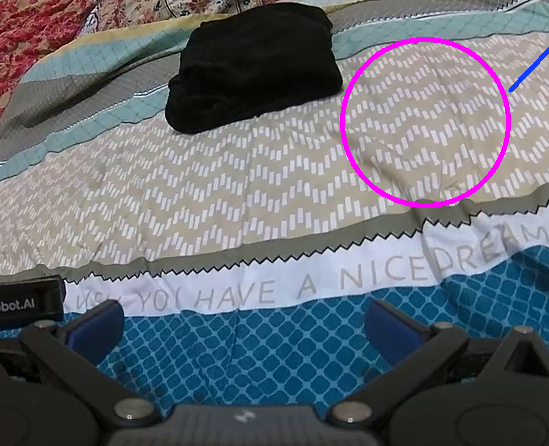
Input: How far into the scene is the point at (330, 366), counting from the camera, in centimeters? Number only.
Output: 20.3
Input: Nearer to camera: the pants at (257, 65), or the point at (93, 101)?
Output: pants at (257, 65)
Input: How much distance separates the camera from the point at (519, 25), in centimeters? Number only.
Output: 35.6
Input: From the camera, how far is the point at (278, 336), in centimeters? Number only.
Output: 22.9
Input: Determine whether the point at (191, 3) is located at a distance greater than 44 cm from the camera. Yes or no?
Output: Yes
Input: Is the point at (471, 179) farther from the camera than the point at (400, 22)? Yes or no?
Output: No
